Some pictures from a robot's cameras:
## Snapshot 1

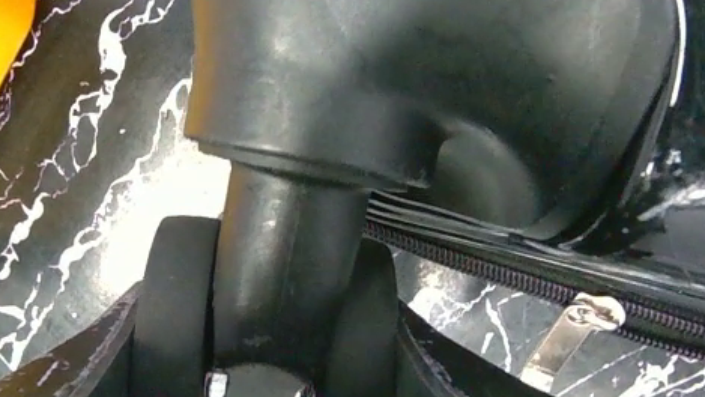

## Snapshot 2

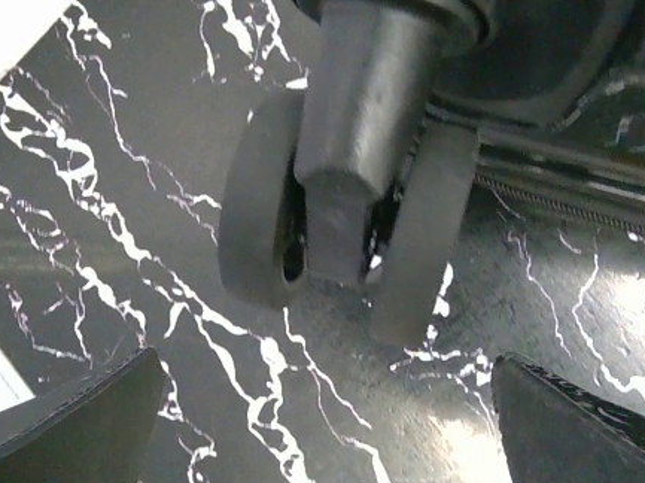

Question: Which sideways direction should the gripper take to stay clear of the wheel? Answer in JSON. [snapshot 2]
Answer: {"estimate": "left"}

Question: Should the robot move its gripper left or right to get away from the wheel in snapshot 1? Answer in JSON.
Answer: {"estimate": "right"}

